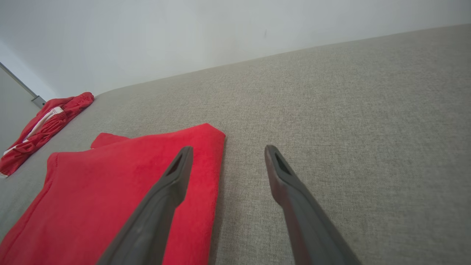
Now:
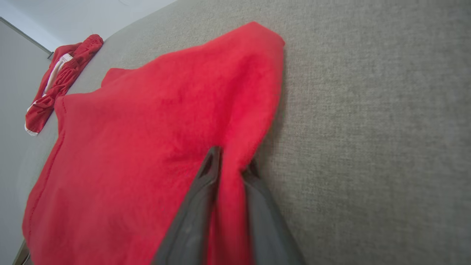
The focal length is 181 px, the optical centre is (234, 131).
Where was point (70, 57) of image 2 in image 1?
[61, 110]
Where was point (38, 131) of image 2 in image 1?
[8, 174]
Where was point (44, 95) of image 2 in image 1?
[25, 140]
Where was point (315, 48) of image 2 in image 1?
[243, 141]
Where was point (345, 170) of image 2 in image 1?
[246, 222]
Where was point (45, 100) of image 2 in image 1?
[25, 146]
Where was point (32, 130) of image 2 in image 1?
[3, 172]
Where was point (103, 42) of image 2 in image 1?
[94, 99]
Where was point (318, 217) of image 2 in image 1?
[227, 253]
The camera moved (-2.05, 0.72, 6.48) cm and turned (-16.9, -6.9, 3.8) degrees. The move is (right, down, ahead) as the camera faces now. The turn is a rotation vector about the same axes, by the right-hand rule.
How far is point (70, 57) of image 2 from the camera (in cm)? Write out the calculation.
Match in image 1: (61, 110)
Lens distortion: too large to triangulate
Depth ~ 36.6 cm
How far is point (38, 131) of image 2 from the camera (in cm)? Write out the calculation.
Match in image 1: (8, 174)
Lens distortion: too large to triangulate
Depth ~ 35.0 cm
